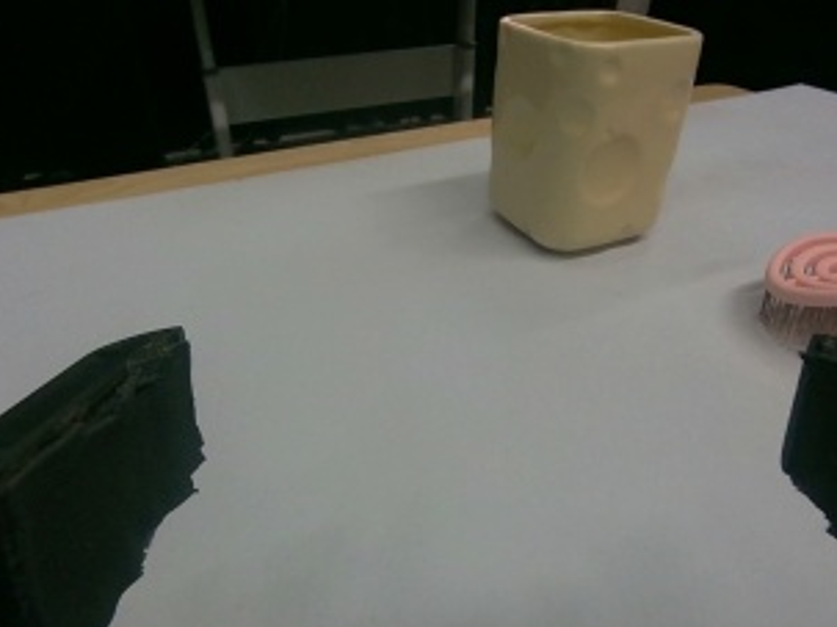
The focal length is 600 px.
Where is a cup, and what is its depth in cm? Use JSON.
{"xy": [592, 131], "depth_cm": 28.9}
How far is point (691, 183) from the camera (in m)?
0.426
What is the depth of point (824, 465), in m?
0.083
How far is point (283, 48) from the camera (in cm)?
183.4
